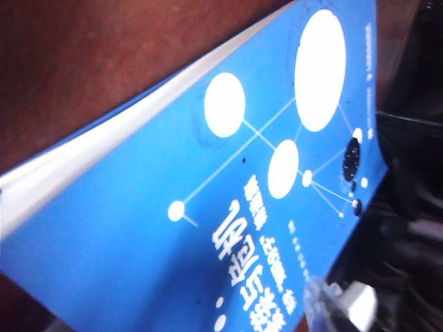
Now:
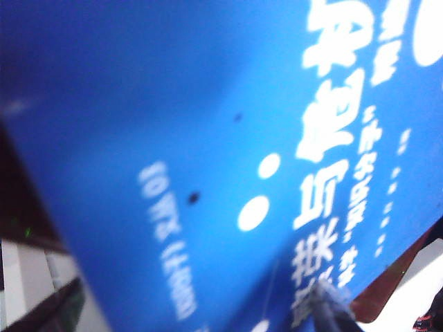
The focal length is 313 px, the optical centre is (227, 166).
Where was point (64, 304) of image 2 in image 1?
on the gripper
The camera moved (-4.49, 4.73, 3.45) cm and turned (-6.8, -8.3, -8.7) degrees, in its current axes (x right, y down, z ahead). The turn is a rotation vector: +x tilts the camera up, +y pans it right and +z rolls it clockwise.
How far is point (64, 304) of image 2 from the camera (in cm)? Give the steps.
In image 1: it moves with the camera, so can't triangulate
Depth ≈ 8.0 cm
